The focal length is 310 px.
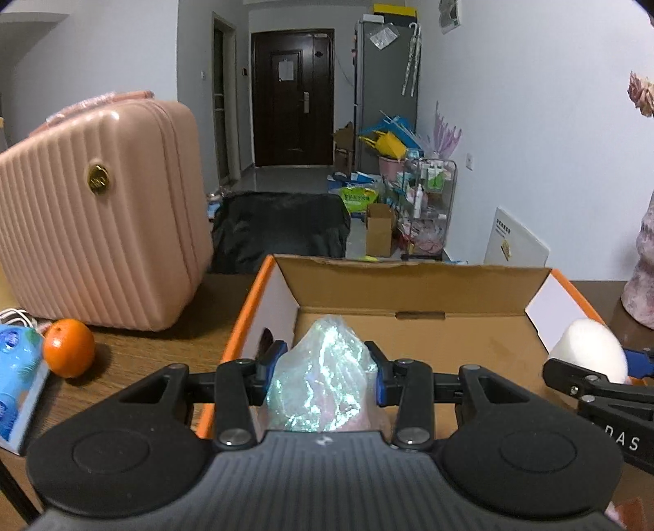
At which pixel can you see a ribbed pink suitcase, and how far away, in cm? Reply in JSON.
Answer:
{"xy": [94, 229], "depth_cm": 21.5}

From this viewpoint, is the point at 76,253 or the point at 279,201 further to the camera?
the point at 279,201

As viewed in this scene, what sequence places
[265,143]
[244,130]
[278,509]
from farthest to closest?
1. [265,143]
2. [244,130]
3. [278,509]

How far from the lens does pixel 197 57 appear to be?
2086 millimetres

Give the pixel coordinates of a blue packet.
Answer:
[16, 368]

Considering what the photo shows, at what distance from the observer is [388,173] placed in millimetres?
2351

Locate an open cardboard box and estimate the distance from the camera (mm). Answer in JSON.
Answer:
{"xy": [409, 286], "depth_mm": 313}

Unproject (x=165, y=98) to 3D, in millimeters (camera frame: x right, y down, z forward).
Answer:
(-1285, -1401, 1918)

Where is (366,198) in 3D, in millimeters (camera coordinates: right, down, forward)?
(331, -593, 2381)

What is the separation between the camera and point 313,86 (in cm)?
379.2

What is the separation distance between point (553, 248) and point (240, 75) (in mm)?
3980

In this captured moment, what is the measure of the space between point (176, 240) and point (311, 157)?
4465 mm

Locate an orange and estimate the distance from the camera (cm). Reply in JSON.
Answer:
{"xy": [68, 348], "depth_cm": 21.1}

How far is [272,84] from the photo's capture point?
148.15 inches

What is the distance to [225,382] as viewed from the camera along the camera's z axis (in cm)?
8.6

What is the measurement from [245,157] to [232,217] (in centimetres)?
344.2

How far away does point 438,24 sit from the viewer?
154.8 cm

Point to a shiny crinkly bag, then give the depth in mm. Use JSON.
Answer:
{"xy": [323, 388], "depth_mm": 102}

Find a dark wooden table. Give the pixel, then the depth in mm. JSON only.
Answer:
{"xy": [135, 360], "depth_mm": 261}

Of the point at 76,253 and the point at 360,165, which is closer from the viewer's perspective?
the point at 76,253

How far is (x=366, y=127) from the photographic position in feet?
8.14

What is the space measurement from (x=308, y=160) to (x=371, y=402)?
466.2cm

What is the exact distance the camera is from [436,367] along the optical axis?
26.7cm
